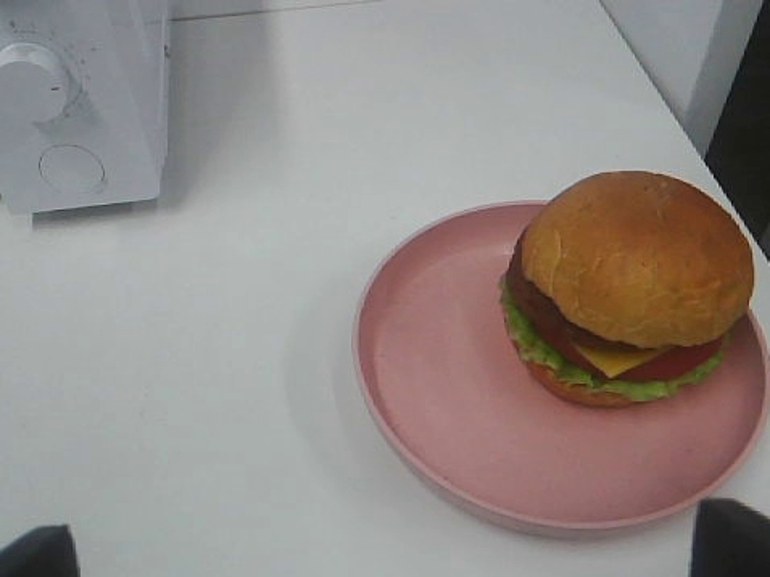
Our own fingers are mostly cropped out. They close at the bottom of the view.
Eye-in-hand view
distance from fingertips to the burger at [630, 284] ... 0.267 m
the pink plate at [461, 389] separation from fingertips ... 0.303 m
